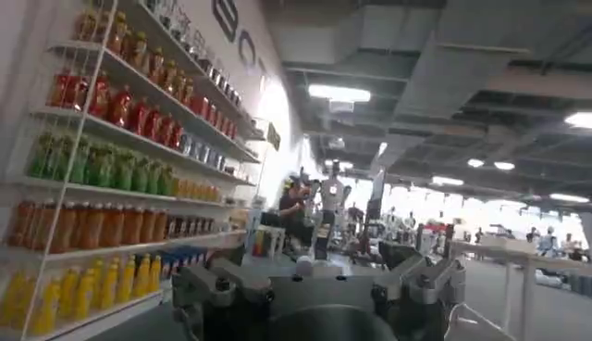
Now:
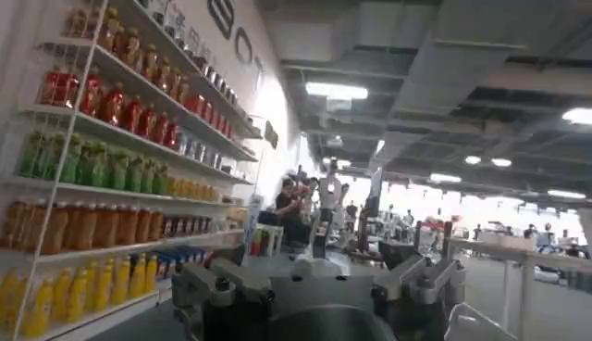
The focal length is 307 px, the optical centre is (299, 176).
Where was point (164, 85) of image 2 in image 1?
[169, 88]
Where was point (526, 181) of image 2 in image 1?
[529, 184]
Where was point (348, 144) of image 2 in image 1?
[350, 146]
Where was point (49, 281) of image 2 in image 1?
[57, 279]
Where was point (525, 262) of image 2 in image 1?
[527, 266]
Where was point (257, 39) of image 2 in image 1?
[261, 41]
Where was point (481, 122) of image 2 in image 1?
[484, 126]
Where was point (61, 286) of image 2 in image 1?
[68, 285]
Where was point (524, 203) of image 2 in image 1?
[526, 206]
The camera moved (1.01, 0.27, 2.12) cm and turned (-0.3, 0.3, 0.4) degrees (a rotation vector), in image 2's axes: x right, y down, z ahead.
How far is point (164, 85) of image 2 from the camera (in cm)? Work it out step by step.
Same point in image 1: (169, 88)
Lens distortion: small
Corrected for the turn = (169, 88) rotated by (0.3, -0.3, -0.4) degrees = (166, 87)
Shift in x = 166 - 164 = 2 px, too small to triangulate
Depth by eye ~ 190.0 cm
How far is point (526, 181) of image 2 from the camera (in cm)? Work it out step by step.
Same point in image 1: (529, 184)
Lens distortion: small
Corrected for the turn = (529, 184) rotated by (0.3, -0.3, -0.4) degrees = (527, 181)
Shift in x = 527 - 526 = 1 px, too small to triangulate
Depth by eye ~ 824.7 cm
